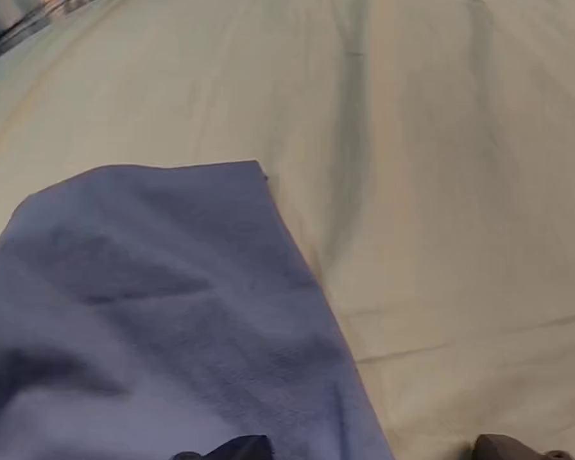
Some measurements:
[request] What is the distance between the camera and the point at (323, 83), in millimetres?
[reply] 197
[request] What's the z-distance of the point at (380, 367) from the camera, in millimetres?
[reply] 103
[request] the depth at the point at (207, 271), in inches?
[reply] 5.6
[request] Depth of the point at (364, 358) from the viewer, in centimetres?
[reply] 10.7
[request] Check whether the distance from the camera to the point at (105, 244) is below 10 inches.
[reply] Yes
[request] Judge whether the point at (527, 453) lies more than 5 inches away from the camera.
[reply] No
